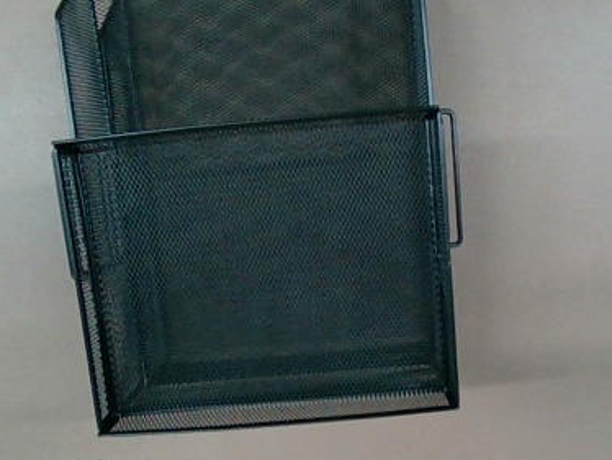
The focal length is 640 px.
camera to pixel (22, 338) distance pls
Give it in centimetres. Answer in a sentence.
It's about 58.7 cm away.
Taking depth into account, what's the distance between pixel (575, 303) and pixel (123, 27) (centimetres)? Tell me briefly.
45.7 cm or so.
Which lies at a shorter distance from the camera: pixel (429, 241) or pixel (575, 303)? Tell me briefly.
Pixel (429, 241), I think.
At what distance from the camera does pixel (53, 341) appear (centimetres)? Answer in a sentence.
It's about 58.5 cm away.
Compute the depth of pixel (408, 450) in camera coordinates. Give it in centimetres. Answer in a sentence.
That's 57.2 cm.
